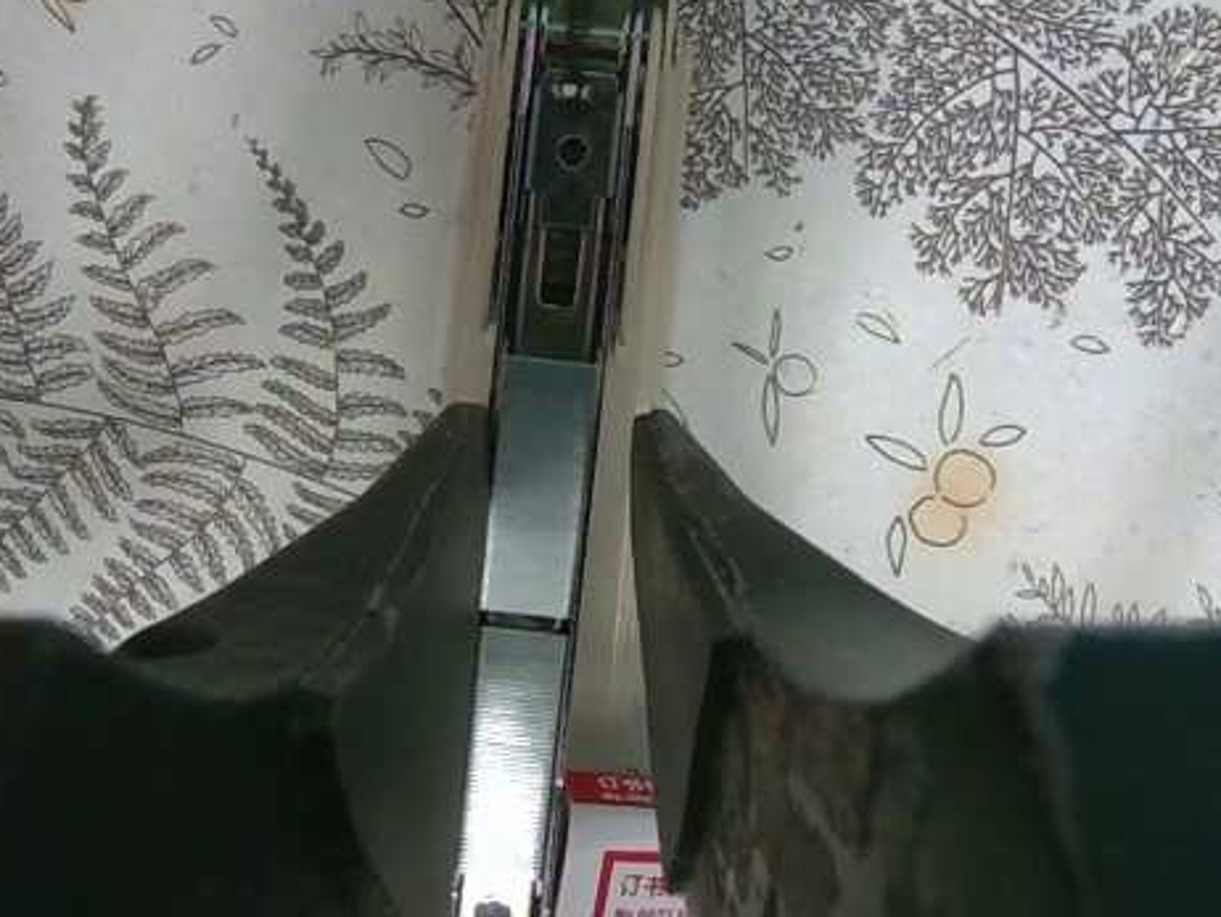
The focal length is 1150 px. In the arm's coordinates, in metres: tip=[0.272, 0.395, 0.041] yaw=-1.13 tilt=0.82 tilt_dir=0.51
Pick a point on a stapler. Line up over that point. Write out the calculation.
Stapler: at (556, 611)
Spot straight below the gripper: (558, 434)
Error right in the image ≈ -0.001 m
Error up in the image ≈ -0.025 m
Image right, in the arm's axes = (cos(yaw), sin(yaw)) = (cos(-1.13), sin(-1.13)) = (0.427, -0.904)
Image up, in the arm's axes = (-sin(yaw), cos(yaw)) = (0.904, 0.427)
Move = error right · image right + error up · image up = -0.001 · (0.427, -0.904) + (-0.025) · (0.904, 0.427) = (-0.023, -0.010) m
New position = tip + move = (0.272, 0.395) + (-0.023, -0.010) = (0.249, 0.385) m
Distance to move = √((-0.023)² + (-0.010)²) = 0.025 m
Lined up already (within 0.02 m)? 0.025 ≥ 0.02, so no
